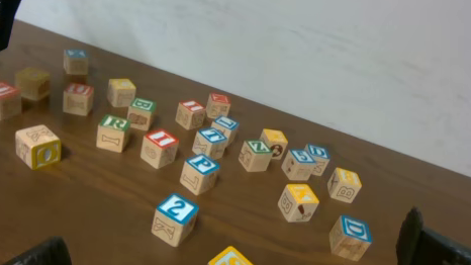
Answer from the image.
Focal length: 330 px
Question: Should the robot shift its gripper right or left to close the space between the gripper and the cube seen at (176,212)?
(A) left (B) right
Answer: (A) left

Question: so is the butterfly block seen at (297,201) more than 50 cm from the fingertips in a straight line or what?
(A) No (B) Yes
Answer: (A) No

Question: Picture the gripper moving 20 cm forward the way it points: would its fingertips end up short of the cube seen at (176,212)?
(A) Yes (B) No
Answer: (B) No

